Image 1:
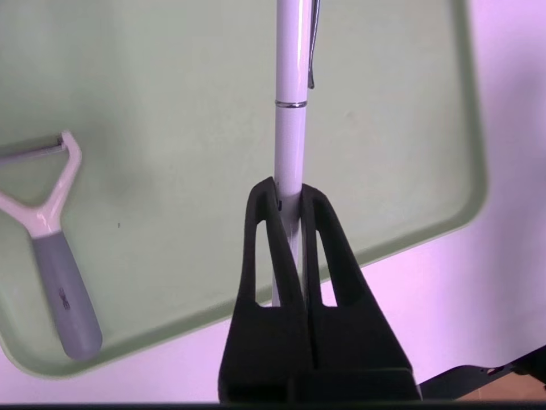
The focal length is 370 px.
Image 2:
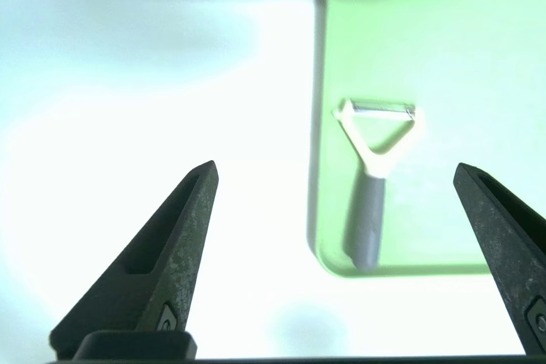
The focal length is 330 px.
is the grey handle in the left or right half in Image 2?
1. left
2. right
2
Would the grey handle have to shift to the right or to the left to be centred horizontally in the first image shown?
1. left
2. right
2
